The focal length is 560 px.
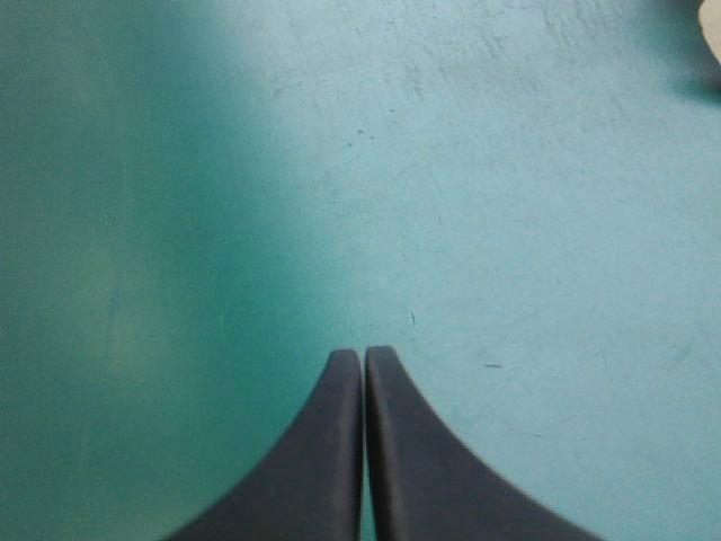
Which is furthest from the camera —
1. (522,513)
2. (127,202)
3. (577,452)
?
(127,202)

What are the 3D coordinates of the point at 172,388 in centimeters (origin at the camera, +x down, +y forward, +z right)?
(8.5, 32.4, -10.6)

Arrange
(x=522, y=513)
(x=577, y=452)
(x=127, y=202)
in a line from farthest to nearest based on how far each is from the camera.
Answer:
(x=127, y=202) > (x=577, y=452) > (x=522, y=513)

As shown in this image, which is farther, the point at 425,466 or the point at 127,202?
the point at 127,202

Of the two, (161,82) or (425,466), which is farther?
(161,82)

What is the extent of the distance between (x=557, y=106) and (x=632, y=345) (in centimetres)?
17.1

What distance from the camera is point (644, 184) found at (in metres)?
0.346

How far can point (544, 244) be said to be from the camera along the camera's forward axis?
1.099 ft

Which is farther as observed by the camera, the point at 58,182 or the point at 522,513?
the point at 58,182

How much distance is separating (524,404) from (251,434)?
0.146 metres

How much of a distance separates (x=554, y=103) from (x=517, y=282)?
14.1cm

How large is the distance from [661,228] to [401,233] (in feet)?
0.499

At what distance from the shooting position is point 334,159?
389 mm

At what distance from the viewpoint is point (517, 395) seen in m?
0.295

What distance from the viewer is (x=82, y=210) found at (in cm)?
39.8

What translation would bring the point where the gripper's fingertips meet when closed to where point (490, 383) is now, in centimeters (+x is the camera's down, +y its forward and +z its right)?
(4.4, 17.9, 7.0)

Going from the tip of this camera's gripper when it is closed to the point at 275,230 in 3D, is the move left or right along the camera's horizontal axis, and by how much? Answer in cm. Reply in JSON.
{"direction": "left", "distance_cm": 5.5}

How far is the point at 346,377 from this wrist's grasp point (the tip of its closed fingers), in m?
0.020

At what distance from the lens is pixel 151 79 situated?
45.6cm

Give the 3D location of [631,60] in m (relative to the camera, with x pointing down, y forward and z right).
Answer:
(-0.128, 0.396, 0.193)

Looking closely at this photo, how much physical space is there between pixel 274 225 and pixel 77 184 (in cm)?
15.9

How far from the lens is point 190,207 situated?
1.267 feet

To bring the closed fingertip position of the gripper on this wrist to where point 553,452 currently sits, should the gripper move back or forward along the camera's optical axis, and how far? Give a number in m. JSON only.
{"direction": "forward", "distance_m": 0.159}

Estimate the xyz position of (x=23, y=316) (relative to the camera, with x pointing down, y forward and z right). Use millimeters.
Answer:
(48, 362, -215)

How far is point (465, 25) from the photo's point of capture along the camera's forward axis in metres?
0.436

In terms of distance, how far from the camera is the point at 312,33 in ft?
1.497

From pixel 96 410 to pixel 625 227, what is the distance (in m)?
0.328
